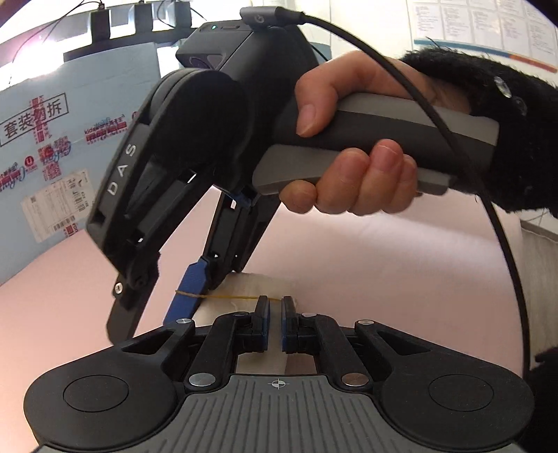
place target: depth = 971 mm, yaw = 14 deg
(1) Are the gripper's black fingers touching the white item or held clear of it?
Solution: They are right up against the white item.
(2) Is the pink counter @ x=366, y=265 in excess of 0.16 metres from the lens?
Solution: Yes
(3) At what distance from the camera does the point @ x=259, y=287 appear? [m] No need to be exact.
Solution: Close to 0.17 metres.
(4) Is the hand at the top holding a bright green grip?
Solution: No, the grip is dark grey or black.
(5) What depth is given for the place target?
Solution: 971 mm
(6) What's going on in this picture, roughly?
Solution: A person's hand holds a black handheld gripper device over a pale pinkish surface, with its jaws around a white item.
